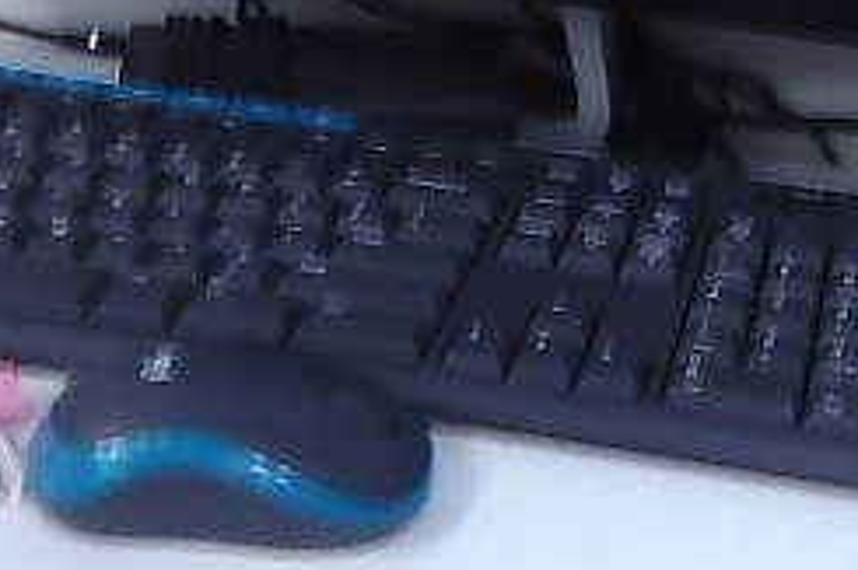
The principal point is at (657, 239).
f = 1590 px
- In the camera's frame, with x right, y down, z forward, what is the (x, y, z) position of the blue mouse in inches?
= (-3.9, 1.9, 14.9)
